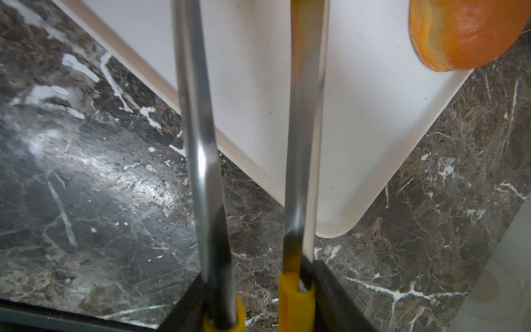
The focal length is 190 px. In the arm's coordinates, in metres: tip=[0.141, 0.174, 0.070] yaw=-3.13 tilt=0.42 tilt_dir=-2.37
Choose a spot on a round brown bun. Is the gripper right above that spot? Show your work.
Round brown bun: pixel (461, 32)
Where the gripper would land: (243, 216)
Gap right in the picture ≈ 0.169 m
Gap up in the picture ≈ 0.136 m
Picture right, in the arm's axes = (cos(yaw), sin(yaw)) = (cos(-3.13), sin(-3.13)) = (-1.000, -0.012)
Picture up, in the arm's axes = (-sin(yaw), cos(yaw)) = (0.012, -1.000)
Move = gap right * picture right + gap up * picture up = 0.169 * (-1.000, -0.012) + 0.136 * (0.012, -1.000) = (-0.167, -0.138) m
New position = tip + move = (0.141, 0.174) + (-0.167, -0.138) = (-0.026, 0.036) m
Length of the move = sqrt((-0.167)^2 + (-0.138)^2) = 0.217 m
Lined up (within 0.02 m)? 0.217 >= 0.02, so no
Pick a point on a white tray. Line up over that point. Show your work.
White tray: pixel (386, 97)
Where the gripper would land: (243, 216)
Gap right in the picture ≈ 0.135 m
Gap up in the picture ≈ 0.093 m
Picture right, in the arm's axes = (cos(yaw), sin(yaw)) = (cos(-3.13), sin(-3.13)) = (-1.000, -0.012)
Picture up, in the arm's axes = (-sin(yaw), cos(yaw)) = (0.012, -1.000)
Move = gap right * picture right + gap up * picture up = 0.135 * (-1.000, -0.012) + 0.093 * (0.012, -1.000) = (-0.134, -0.095) m
New position = tip + move = (0.141, 0.174) + (-0.134, -0.095) = (0.007, 0.079) m
Length of the move = sqrt((-0.134)^2 + (-0.095)^2) = 0.164 m
Lined up already (within 0.02 m)? 0.164 >= 0.02, so no
